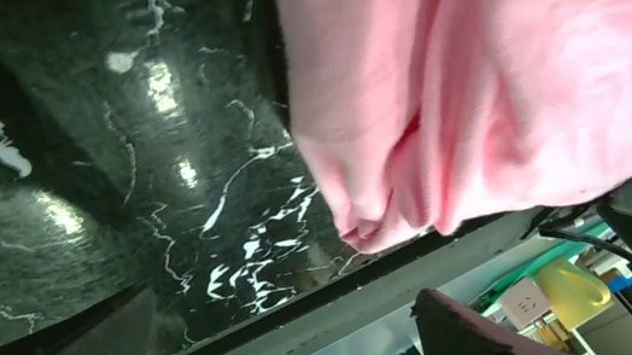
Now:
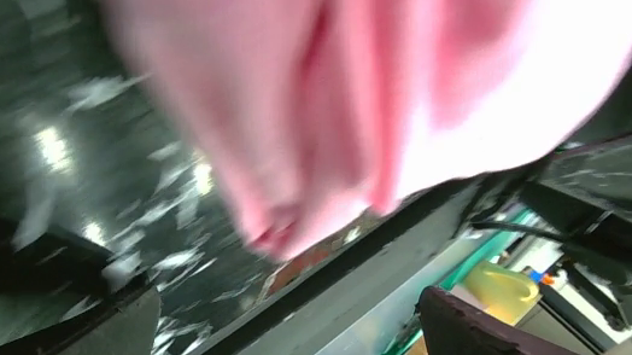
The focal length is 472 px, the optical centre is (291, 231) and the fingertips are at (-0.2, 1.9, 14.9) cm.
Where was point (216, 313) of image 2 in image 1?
[303, 280]
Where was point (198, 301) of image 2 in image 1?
[293, 270]
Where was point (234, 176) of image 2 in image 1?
[337, 200]
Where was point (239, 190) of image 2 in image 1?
[339, 207]
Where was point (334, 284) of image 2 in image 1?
[402, 267]
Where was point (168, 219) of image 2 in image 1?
[289, 217]
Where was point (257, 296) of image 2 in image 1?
[337, 271]
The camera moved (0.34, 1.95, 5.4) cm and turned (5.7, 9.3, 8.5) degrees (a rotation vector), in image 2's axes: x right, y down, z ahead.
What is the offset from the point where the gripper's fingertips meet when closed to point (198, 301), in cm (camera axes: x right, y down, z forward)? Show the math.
In image 1: (293, 270)
Lens distortion: small
With the camera's turn undone = (293, 270) rotated by (-5.7, -9.3, -8.5) degrees = (225, 324)
Shift in x = 225 − 198 = 27 px
Pixels from centre = 225 − 291 = -66 px
Depth = (focal length × move right − pixels from centre × move ahead) ÷ shift = (472 × 0.34 − (-66) × 5.4) ÷ 27 = (160.48 − (-356.4)) ÷ 27 = 516.88 ÷ 27 = 19.1 cm
Right of the camera = (x − centre x) × depth ÷ focal length = (198 − 291) × 19.1 ÷ 472 = -3.8 cm
Down from the camera = (y − centre y) × depth ÷ focal length = (301 − 231) × 19.1 ÷ 472 = 2.8 cm
From the fingertips = (right, down, depth) − fingertips = (-3.8, 2.8, 19.1) − (-0.2, 1.9, 14.9) = (-3.6, 0.9, 4.2) cm
Between the fingers? no
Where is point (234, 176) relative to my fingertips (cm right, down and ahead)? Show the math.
In image 1: (337, 200)
Lens distortion: small
With the camera's turn undone = (337, 200) rotated by (-5.7, -9.3, -8.5) degrees = (259, 246)
Shift in y = 246 − 176 = 70 px
Pixels from centre = 246 − 231 = 15 px
Depth = (focal length × move down − pixels from centre × move ahead) ÷ shift = (472 × 1.95 − 15 × 5.4) ÷ 70 = (920.4 − 81) ÷ 70 = 839.4 ÷ 70 = 12.0 cm
Right of the camera = (x − centre x) × depth ÷ focal length = (234 − 291) × 12.0 ÷ 472 = -1.4 cm
Down from the camera = (y − centre y) × depth ÷ focal length = (176 − 231) × 12.0 ÷ 472 = -1.4 cm
From the fingertips = (right, down, depth) − fingertips = (-1.4, -1.4, 12.0) − (-0.2, 1.9, 14.9) = (-1.2, -3.3, -2.9) cm
Between the fingers? no
